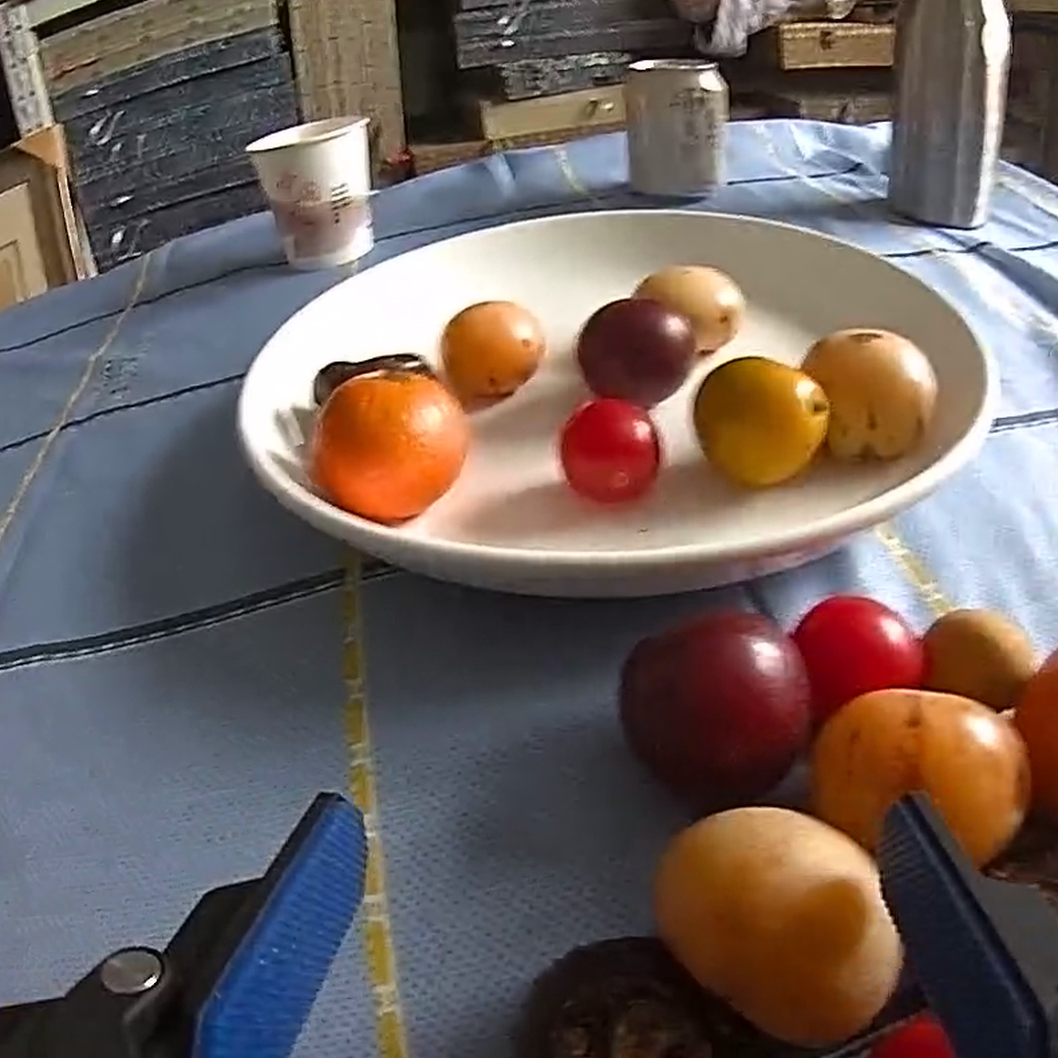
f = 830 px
Q: The metal bottle at (951, 70) — depth? Give it in meters.
A: 0.389 m
Q: Hey, how wide's the small red fruit at (610, 447)? Give it in meters.
A: 0.029 m
Q: Tell me the distance from the viewpoint to the tan fruit at (773, 940). Give it in meters.
A: 0.117 m
Q: Which one is more distant from the lens: the small red fruit at (610, 447) or the paper cup at (316, 193)?
A: the paper cup
Q: How far away does the drink can at (675, 125) sit from the point where this was shot? Give it in meters.
A: 0.451 m
